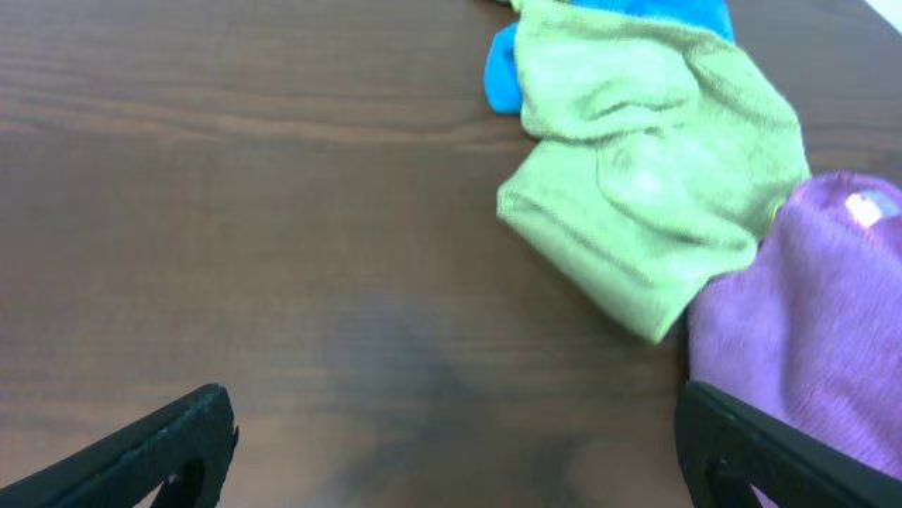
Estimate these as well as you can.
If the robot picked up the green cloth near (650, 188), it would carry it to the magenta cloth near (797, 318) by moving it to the right in the frame.
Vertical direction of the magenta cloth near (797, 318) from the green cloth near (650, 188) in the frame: down
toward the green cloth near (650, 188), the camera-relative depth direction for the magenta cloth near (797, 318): farther
